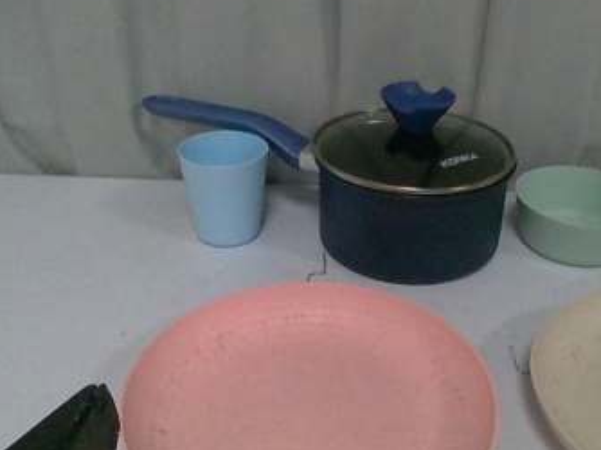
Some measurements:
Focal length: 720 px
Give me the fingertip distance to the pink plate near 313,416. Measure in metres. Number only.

0.364

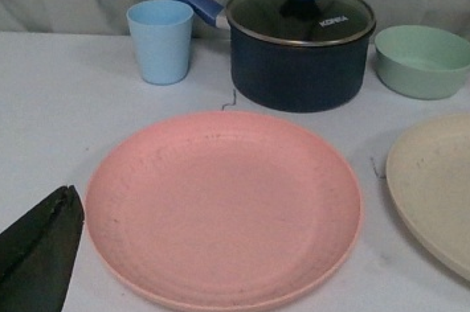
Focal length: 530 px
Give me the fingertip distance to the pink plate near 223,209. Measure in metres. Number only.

0.364

